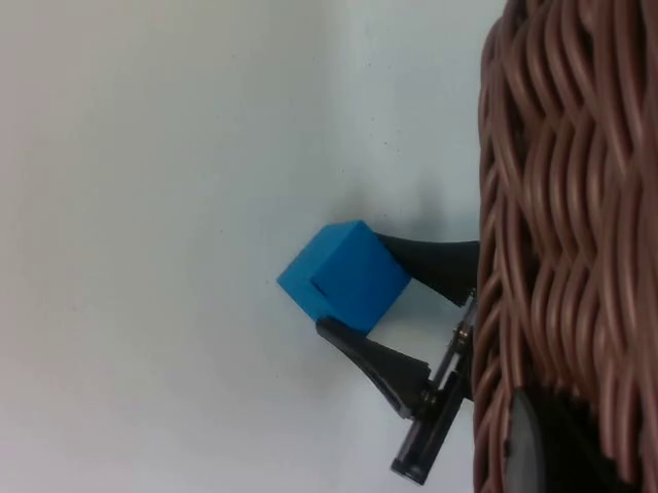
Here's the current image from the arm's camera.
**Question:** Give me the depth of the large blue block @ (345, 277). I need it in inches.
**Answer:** Estimated at 14.0in.

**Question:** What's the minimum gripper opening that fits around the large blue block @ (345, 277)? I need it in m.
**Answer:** It measures about 0.060m.

